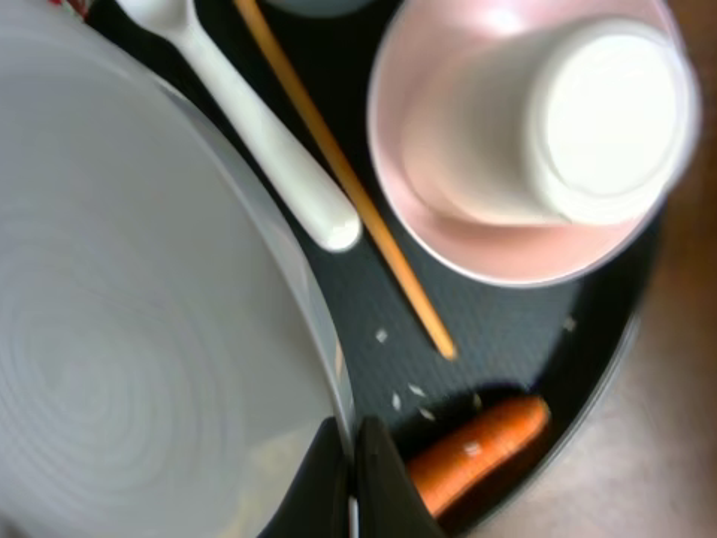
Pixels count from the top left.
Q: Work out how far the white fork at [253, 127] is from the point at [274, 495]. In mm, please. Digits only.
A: 131
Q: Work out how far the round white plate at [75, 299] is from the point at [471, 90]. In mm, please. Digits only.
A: 139
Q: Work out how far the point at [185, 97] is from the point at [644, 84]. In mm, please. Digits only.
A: 160
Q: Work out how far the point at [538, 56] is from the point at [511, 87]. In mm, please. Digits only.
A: 11
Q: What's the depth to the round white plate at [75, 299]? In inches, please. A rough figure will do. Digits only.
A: 5
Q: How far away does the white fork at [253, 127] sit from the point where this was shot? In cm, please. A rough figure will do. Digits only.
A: 19
